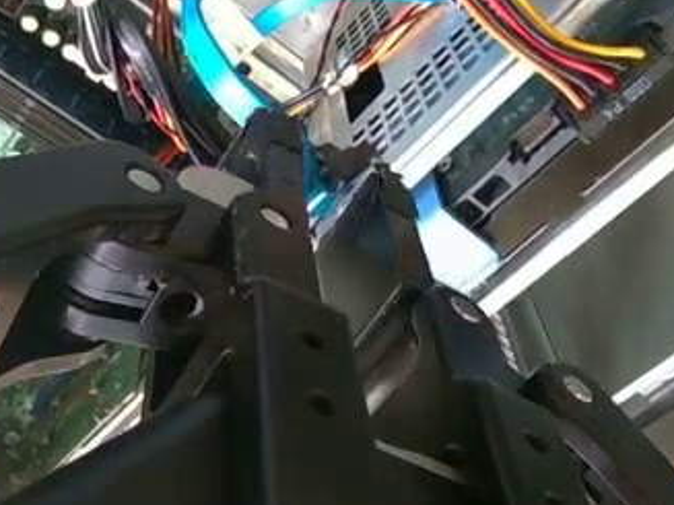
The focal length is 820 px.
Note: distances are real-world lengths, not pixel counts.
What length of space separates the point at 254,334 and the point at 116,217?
0.027 meters

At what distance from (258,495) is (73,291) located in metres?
0.046

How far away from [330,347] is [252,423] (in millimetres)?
17

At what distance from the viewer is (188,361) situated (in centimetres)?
10.6

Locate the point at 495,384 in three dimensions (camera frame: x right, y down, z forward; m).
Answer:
(0.019, 0.016, 0.101)

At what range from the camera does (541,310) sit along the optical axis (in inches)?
11.58

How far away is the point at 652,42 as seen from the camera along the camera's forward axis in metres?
0.170

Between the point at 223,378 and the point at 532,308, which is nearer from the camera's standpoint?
the point at 223,378

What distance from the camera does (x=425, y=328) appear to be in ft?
0.387

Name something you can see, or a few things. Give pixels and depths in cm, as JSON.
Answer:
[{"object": "disk", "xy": [477, 114], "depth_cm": 18.9}]

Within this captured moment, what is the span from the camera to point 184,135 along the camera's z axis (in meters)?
0.257

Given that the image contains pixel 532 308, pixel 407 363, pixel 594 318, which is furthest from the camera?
pixel 532 308

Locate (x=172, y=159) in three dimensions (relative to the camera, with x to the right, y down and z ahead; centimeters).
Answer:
(-5.8, -3.2, 28.2)

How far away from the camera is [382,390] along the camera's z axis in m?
0.119

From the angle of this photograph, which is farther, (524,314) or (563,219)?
(524,314)

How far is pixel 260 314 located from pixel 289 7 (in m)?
0.193

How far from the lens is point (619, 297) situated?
0.268 metres

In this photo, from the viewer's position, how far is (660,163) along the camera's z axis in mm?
191
